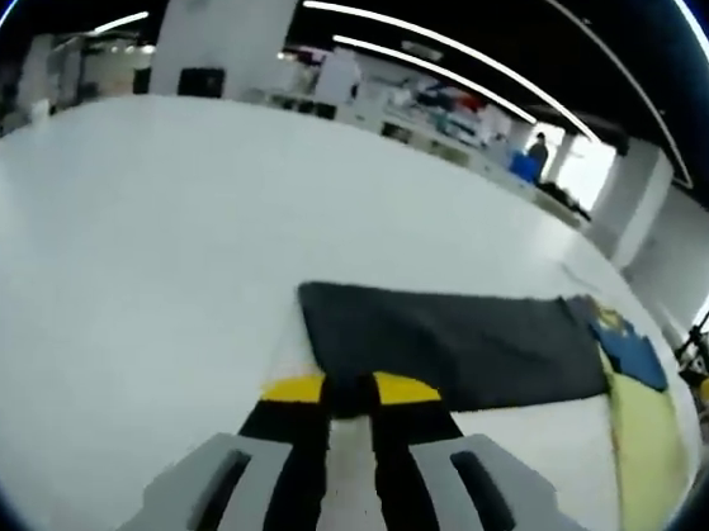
Can you tell if pixel x=431, y=95 is more than 10 m away from the camera?

Nope.

please estimate depth for pixel x=396, y=56
Roughly is fine.

About 4.4 m.

Checking: how far is pixel x=533, y=295 from my camera right now? Roughly is fine.

About 0.3 m.

Of pixel x=199, y=94 and pixel x=576, y=223, is the latter farther from the camera?

Yep.

Along the viewing direction, how far away is pixel x=307, y=138? Roughly is fine.

About 0.5 m.

Pixel x=157, y=74 — depth? Roughly is fine.

About 1.5 m.

